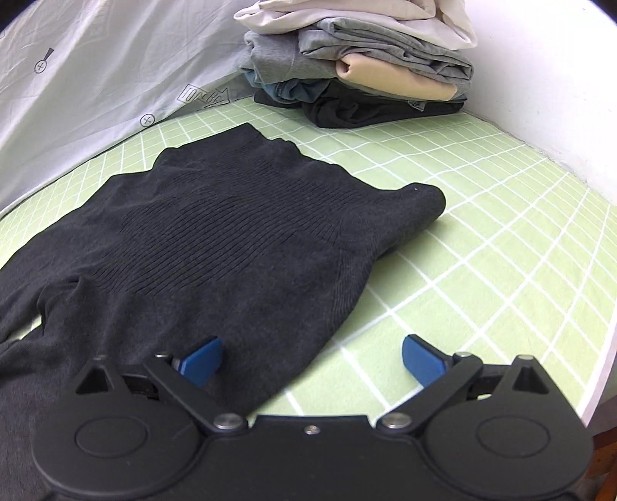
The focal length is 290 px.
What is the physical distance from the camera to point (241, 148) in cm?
29.6

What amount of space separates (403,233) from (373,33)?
25.4 cm

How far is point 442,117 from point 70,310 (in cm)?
56.7

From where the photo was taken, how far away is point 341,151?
314 millimetres

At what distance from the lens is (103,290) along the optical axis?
0.564 ft

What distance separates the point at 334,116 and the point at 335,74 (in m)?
0.061

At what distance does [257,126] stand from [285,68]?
0.118 m

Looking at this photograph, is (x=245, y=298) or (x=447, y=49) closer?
(x=245, y=298)

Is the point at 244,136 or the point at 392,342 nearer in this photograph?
the point at 392,342

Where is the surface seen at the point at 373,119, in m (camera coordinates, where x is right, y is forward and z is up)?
(0.086, 0.373, 0.218)

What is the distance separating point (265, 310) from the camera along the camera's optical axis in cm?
16.4

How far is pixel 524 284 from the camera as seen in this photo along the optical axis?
0.590 ft

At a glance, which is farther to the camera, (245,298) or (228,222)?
(228,222)

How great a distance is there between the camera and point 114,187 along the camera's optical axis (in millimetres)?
256

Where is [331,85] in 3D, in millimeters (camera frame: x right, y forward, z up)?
(22, 333, 249)

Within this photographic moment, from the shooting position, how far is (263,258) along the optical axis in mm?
187

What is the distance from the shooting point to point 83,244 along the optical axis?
0.693 ft

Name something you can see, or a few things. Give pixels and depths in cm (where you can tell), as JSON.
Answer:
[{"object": "black ribbed sweater", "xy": [216, 239], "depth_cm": 19.4}, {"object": "pale printed cover", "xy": [96, 77]}, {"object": "green checked sheet", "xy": [501, 231], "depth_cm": 21.9}]
